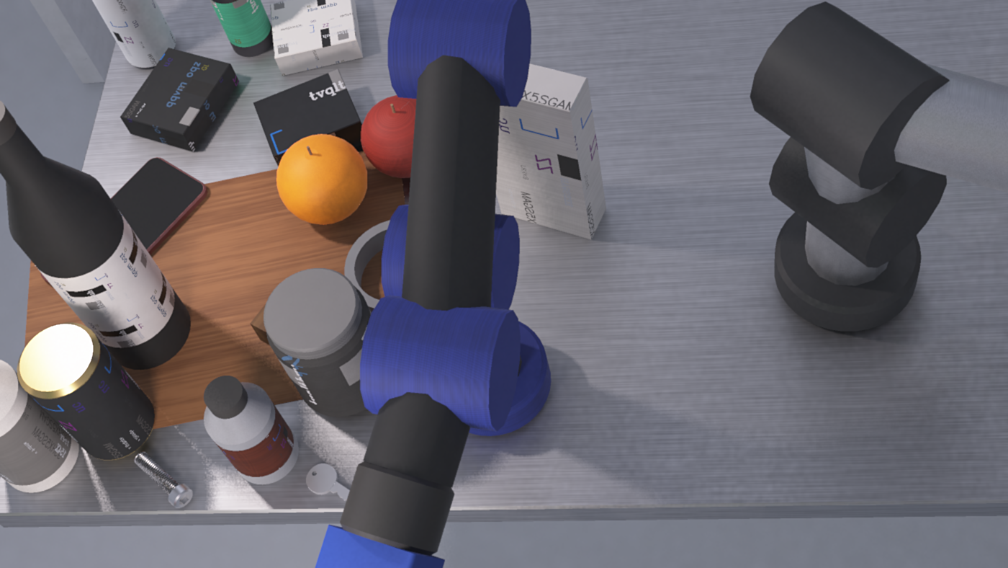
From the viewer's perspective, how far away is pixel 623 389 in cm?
105.1

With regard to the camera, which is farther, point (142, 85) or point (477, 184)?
point (142, 85)

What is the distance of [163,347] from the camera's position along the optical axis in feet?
3.65

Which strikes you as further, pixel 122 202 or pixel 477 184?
pixel 122 202

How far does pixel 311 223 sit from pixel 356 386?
0.19m

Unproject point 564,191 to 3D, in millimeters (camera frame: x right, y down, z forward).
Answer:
(50, -77, 1082)

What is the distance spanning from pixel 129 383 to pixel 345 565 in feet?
1.21

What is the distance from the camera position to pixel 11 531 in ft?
6.92

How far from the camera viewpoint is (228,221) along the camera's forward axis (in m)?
1.20

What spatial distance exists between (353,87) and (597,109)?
24.1 centimetres

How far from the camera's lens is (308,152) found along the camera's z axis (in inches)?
44.56

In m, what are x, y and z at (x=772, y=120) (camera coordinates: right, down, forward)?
(0.180, -0.110, 0.880)

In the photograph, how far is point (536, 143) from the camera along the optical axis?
1.04 meters

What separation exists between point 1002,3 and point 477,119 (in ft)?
2.04

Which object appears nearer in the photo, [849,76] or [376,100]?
[849,76]

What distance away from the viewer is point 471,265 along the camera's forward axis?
791 millimetres

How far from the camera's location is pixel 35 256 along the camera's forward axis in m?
0.98
